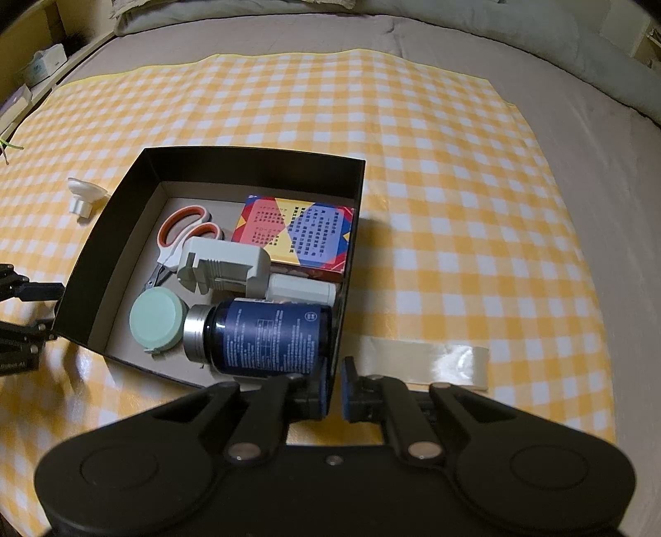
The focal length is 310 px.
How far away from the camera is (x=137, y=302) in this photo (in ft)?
0.68

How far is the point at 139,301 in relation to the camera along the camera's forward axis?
208mm

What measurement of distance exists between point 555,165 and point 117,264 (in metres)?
0.55

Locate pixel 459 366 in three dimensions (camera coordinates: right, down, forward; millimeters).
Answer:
(91, 59, 212)

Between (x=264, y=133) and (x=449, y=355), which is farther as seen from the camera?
(x=264, y=133)

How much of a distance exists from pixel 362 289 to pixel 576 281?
23.8cm

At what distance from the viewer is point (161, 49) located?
17.79 inches

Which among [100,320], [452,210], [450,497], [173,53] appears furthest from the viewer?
[173,53]

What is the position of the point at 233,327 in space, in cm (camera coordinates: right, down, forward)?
(-6.0, 2.3, 17.0)

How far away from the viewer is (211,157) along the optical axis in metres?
0.22

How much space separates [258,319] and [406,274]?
131 mm

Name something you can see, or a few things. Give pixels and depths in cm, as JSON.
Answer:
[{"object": "black box", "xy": [256, 159], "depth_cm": 22.5}, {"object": "grey clamp", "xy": [223, 269], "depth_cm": 18.5}, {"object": "colourful carton", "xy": [296, 231], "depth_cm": 22.8}, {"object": "mint lid", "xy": [156, 320], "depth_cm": 20.4}, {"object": "dark blue bottle", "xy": [269, 337], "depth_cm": 16.9}]

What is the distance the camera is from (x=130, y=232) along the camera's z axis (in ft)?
0.74

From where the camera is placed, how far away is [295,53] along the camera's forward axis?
42.1 cm

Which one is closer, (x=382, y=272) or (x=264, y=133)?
(x=382, y=272)

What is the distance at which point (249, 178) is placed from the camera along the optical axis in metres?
0.24

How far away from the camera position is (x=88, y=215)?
260 millimetres

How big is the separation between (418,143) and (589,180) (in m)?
0.30
